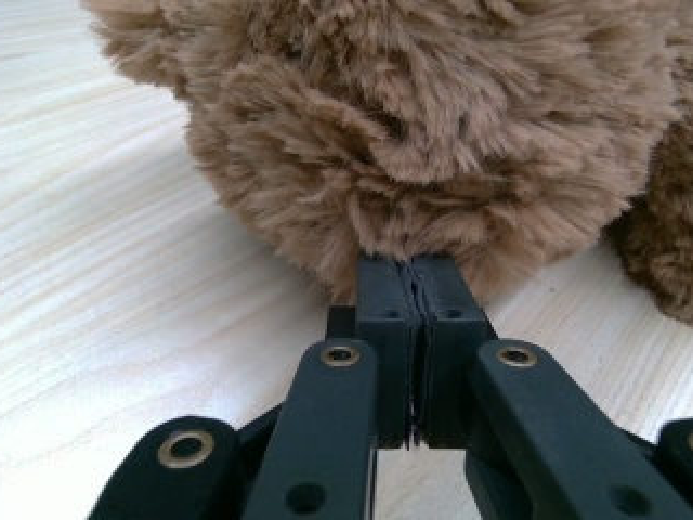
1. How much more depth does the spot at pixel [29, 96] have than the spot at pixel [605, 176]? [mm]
The gap is 152 millimeters.
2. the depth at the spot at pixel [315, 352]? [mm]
About 72 millimeters.
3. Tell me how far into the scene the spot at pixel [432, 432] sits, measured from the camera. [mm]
It's roughly 80 millimeters from the lens.
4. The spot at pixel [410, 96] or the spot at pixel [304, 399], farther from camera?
The more distant is the spot at pixel [410, 96].
